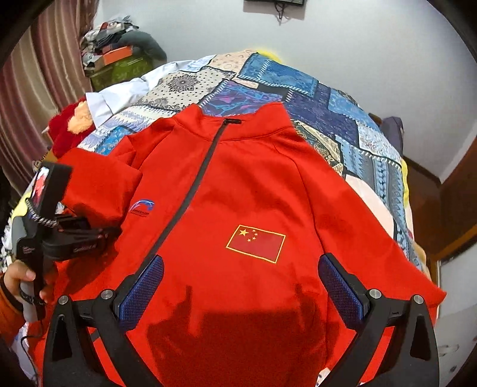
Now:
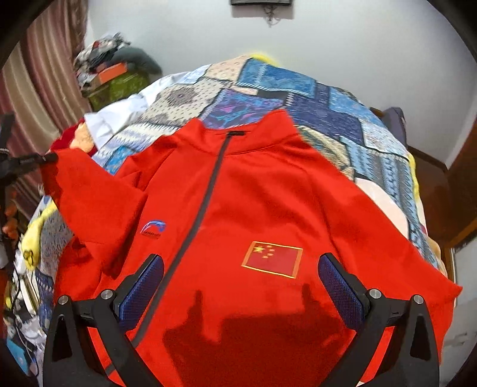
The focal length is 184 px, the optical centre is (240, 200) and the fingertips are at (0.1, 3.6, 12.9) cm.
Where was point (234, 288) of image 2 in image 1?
[217, 270]
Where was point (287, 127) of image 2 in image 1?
[282, 119]
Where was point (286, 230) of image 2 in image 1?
[271, 216]
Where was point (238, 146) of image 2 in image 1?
[233, 133]
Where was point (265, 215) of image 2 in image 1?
[252, 201]
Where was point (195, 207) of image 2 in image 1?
[185, 188]
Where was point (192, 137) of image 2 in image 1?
[188, 122]
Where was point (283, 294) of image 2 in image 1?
[265, 280]
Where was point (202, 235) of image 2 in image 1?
[189, 215]
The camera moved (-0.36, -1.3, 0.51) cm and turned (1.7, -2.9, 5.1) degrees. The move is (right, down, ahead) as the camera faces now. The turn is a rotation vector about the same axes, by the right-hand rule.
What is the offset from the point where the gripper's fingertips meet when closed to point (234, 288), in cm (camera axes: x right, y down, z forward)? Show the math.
In image 1: (217, 270)
Lens distortion: too large to triangulate
Depth by eye ≈ 17.9 cm
Right of the camera ≈ -0.6 cm
Down from the camera ≈ 9.3 cm
From the fingertips = (right, down, depth) - fingertips = (-0.6, 9.3, 17.9) - (0.1, 3.6, 12.9) = (-0.7, 5.7, 5.0) cm
Between the fingers? no
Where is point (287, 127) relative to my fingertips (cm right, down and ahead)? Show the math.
In image 1: (282, 119)
Lens distortion: small
With the camera's turn undone = (282, 119) rotated by (-1.7, 2.9, -5.1) degrees = (284, 121)
Parallax in y = 121 - 127 = -6 px, too small to triangulate
Depth by eye ≈ 25.8 cm
Right of the camera ≈ 7.1 cm
Down from the camera ≈ -11.2 cm
From the fingertips = (right, down, depth) - fingertips = (7.1, -11.2, 25.8) - (0.1, 3.6, 12.9) = (7.0, -14.8, 12.9) cm
Between the fingers? no
